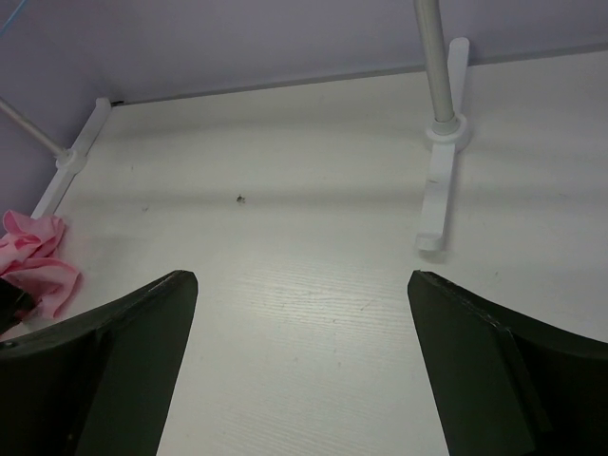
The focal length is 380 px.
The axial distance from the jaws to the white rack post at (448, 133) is 335 mm.
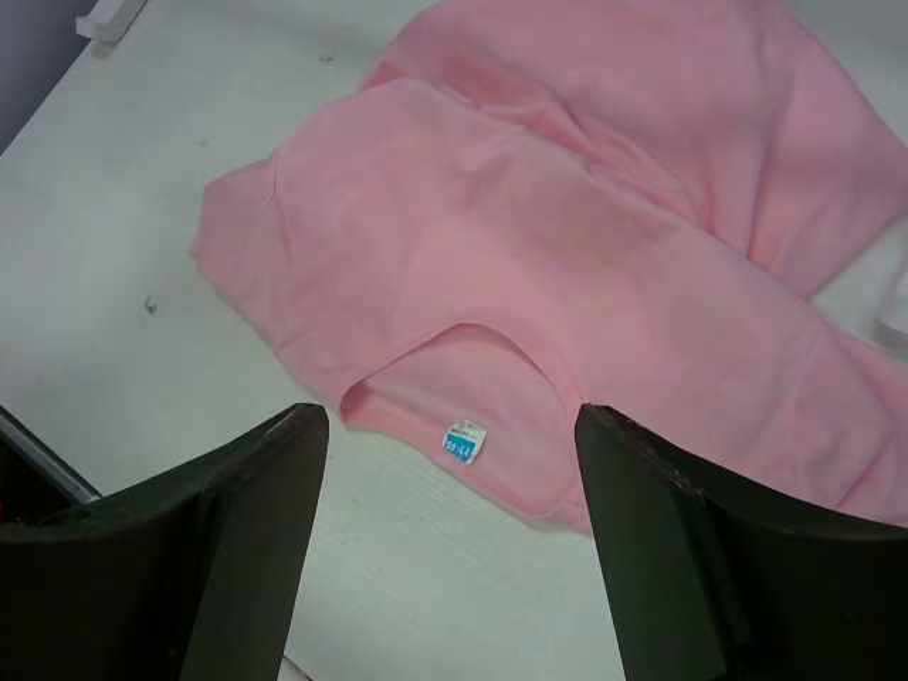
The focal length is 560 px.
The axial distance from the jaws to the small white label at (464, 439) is 112 mm.
